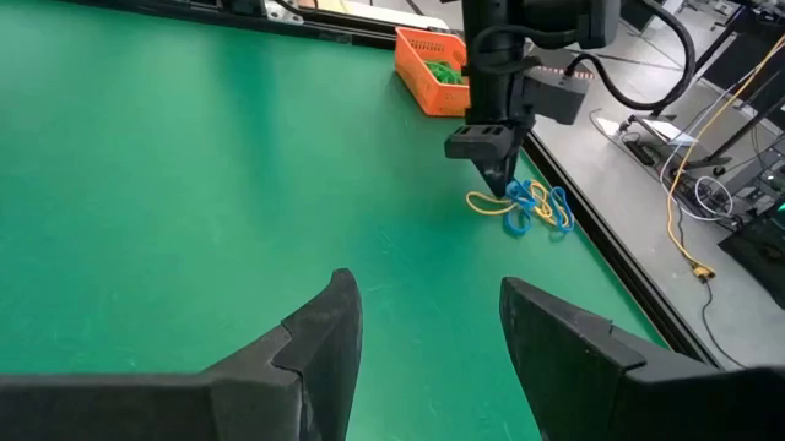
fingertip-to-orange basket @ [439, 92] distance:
45 cm
